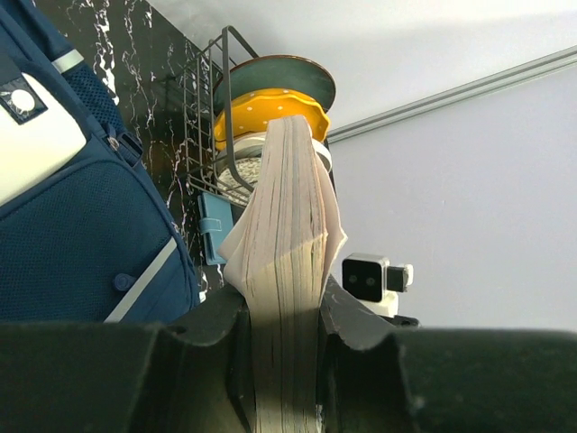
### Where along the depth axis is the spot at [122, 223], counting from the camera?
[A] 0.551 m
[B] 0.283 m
B

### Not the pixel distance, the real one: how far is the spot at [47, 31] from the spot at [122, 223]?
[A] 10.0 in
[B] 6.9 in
B

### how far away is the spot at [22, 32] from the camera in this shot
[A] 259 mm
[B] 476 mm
A

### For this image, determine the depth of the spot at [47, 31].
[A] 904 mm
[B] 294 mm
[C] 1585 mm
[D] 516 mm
B

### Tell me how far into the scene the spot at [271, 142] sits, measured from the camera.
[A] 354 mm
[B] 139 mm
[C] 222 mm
B

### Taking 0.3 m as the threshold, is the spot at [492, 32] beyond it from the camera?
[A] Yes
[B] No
A

